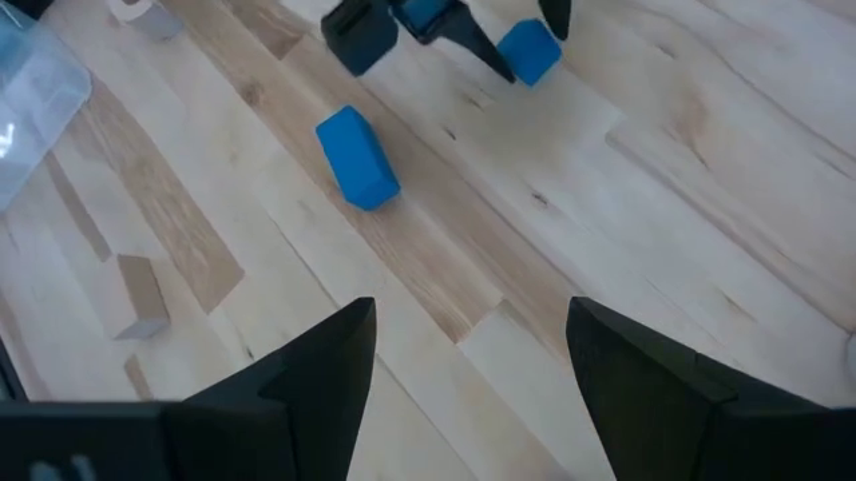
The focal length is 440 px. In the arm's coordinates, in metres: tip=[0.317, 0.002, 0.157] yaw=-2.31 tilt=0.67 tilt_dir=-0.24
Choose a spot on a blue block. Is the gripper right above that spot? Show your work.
Blue block: pixel (364, 173)
Where the gripper would land: (548, 332)
Error right in the picture ≈ -0.104 m
Error up in the picture ≈ 0.100 m
Picture right, in the arm's axes = (cos(yaw), sin(yaw)) = (cos(-2.31), sin(-2.31)) = (-0.674, -0.739)
Picture up, in the arm's axes = (-sin(yaw), cos(yaw)) = (0.739, -0.674)
Move = error right * picture right + error up * picture up = -0.104 * (-0.674, -0.739) + 0.100 * (0.739, -0.674) = (0.144, 0.009) m
Target = tip + move = (0.317, 0.002) + (0.144, 0.009) = (0.461, 0.011) m
Length of the move = sqrt(0.144^2 + 0.009^2) = 0.144 m
Lined up (within 0.02 m)? 0.144 >= 0.02, so no
